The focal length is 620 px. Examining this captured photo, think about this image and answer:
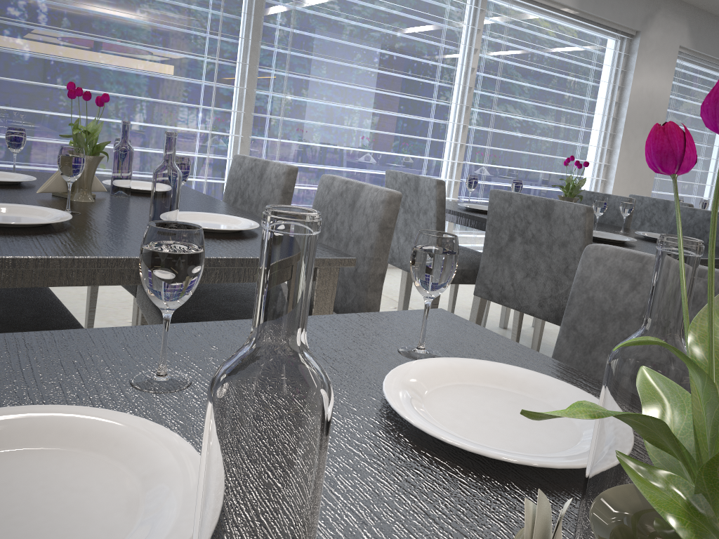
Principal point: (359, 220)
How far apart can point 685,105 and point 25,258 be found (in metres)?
6.74

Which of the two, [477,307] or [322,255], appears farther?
[477,307]

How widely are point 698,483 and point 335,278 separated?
1062mm

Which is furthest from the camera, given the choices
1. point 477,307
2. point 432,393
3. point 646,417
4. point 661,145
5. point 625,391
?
point 477,307

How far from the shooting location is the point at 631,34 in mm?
5457

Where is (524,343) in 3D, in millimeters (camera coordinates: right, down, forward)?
(796, 592, 2990)

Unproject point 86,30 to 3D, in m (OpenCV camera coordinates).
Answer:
(-1.42, -0.99, 3.22)

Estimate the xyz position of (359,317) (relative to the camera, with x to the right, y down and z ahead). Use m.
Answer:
(0.00, 0.13, 0.81)

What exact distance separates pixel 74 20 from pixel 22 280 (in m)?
2.68

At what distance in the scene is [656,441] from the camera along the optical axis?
8.7 inches

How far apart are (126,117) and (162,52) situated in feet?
1.36

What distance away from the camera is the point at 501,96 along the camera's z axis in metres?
4.91

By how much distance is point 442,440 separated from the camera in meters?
0.47

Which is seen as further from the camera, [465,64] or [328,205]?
[465,64]

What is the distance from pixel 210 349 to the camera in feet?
2.08

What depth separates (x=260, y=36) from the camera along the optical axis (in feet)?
12.0

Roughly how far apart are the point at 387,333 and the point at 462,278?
159cm

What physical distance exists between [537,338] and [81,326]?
1.80 meters

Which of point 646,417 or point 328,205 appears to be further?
point 328,205

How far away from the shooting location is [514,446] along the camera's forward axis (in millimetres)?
499

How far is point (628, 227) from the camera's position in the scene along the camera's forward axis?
2903 mm

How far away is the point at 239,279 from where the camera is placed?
44.9 inches

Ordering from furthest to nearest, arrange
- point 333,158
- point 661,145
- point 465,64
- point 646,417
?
point 465,64
point 333,158
point 661,145
point 646,417
